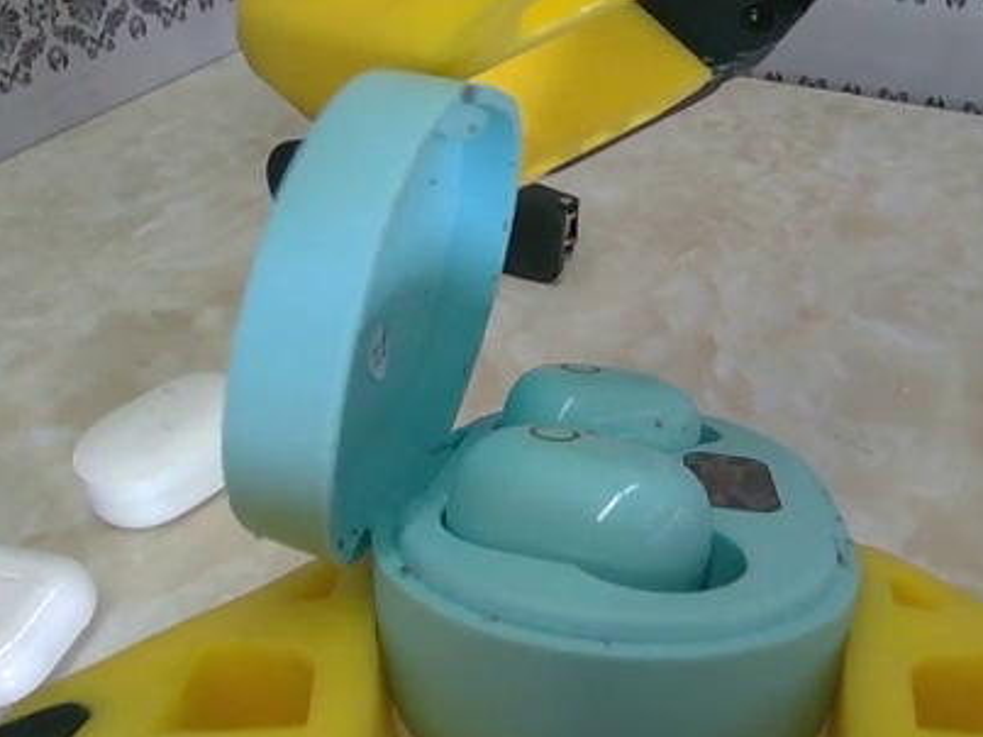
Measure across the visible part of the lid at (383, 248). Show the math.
Real span ≈ 3.6 cm
Opposite edges: (293, 545), (436, 79)
Apparent span = sqrt((436 - 293)^2 + (545 - 79)^2) = 487 px
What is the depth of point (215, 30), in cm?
66.0
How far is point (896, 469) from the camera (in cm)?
33.2
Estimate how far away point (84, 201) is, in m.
0.495
